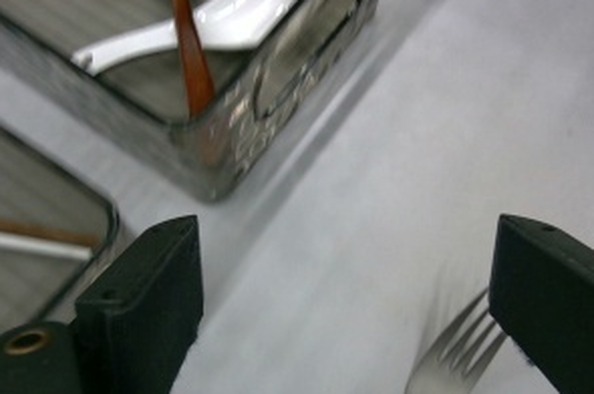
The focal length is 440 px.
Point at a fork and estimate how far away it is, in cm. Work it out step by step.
Position in the image: (446, 372)
Edges: (422, 356), (472, 388)
Size in pixels = √((472 - 422)² + (388 - 356)²) = 59 px
Physical size ≈ 2.4 cm
Distance from the camera = focal length · physical size / size in pixels = 440 · 2.4 / 59 = 17.9 cm
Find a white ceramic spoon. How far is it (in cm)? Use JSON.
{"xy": [236, 19], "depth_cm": 22.0}
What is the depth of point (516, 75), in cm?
24.0
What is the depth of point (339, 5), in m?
0.196
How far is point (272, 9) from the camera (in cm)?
22.1
